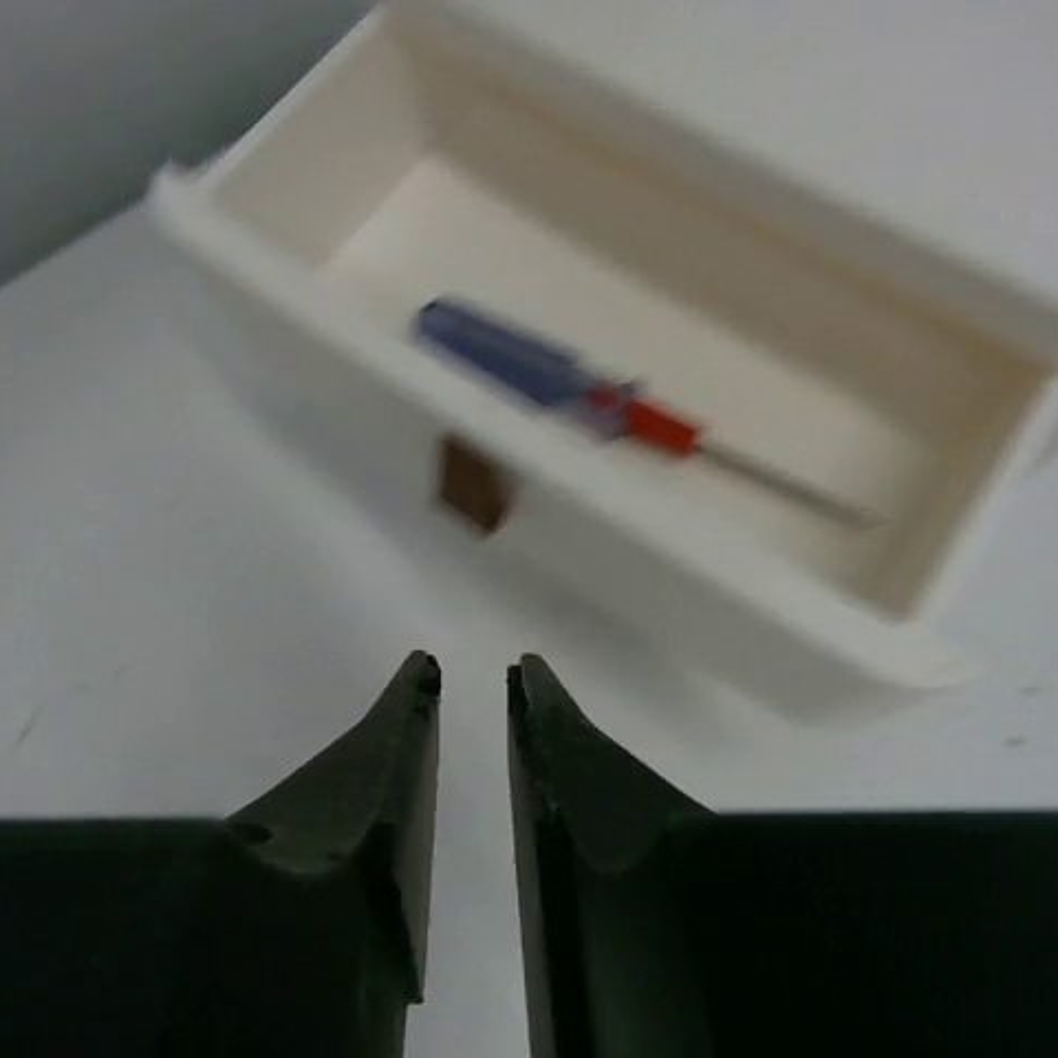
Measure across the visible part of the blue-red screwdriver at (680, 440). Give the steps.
Physical size ≈ 16.0 cm
Endpoints: (421, 311), (857, 528)
Size in the image = √((857 - 421)² + (528 - 311)²) = 487 px
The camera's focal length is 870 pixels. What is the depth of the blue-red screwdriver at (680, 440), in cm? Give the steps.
Distance = focal length · physical size / size in the image = 870 · 16.0 / 487 = 28.6 cm
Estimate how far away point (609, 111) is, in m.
0.245
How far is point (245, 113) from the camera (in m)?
0.668
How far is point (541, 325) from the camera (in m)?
0.305
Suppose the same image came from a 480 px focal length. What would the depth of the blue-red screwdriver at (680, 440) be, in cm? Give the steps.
Distance = focal length · physical size / size in the image = 480 · 16.0 / 487 = 15.8 cm
